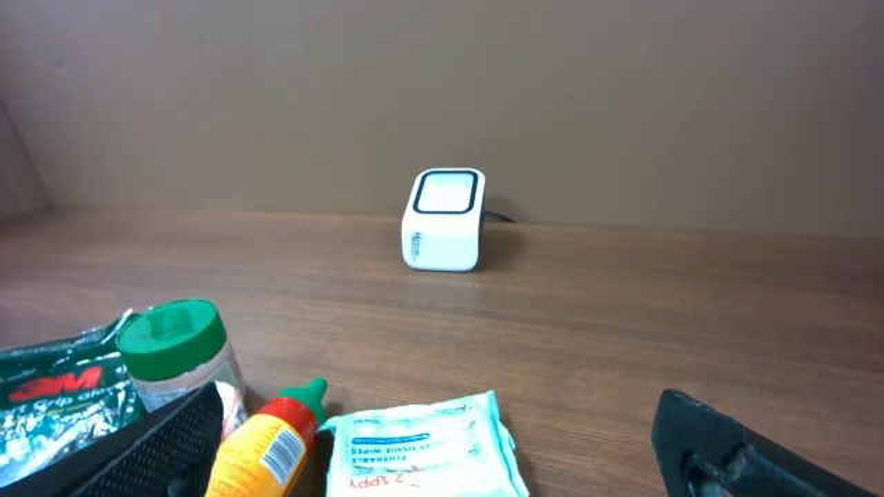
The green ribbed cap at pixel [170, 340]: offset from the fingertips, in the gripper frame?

7.1 in left, 4.3 in down, 6.8 in forward

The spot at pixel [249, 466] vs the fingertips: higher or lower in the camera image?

lower

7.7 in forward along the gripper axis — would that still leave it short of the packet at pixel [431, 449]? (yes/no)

no

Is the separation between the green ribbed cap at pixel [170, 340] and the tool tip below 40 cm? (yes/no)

yes

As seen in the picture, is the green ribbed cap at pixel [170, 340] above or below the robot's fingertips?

above

